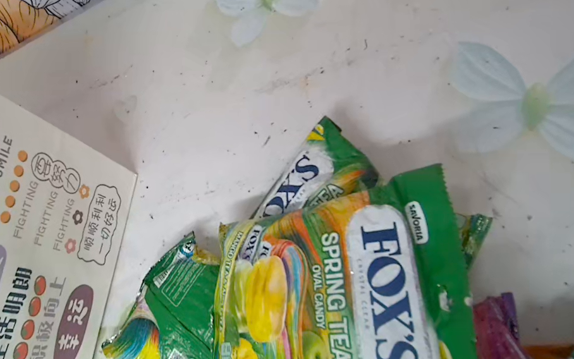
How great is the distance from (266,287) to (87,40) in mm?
399

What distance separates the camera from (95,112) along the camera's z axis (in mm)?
465

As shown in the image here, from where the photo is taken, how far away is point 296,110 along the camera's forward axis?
0.386 m

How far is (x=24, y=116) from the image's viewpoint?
28.9cm

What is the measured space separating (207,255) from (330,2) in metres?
0.239

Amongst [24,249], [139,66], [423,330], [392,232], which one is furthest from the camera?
[139,66]

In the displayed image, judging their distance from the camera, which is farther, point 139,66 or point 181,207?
point 139,66

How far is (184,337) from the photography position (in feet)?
1.076

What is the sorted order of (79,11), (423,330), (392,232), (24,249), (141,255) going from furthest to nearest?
(79,11)
(141,255)
(24,249)
(392,232)
(423,330)

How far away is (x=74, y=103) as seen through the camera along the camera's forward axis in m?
0.480

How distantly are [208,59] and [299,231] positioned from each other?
0.220 metres

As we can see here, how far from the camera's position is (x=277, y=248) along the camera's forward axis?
296 millimetres

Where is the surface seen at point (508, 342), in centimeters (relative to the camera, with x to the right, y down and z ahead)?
(10.5, 7.5, 25.2)

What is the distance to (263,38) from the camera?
0.417 meters

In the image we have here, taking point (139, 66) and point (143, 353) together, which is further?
point (139, 66)

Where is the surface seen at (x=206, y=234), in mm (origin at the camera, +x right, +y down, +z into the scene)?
(-75, 47, 382)

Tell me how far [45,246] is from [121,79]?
0.719 ft

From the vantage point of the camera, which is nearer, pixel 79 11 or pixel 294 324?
pixel 294 324

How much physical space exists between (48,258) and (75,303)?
53 millimetres

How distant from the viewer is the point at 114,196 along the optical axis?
39.2 cm

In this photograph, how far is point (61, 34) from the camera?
1.720ft

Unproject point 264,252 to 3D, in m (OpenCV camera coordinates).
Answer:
(-0.018, 0.047, 0.299)

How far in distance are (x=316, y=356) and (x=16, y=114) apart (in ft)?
0.855
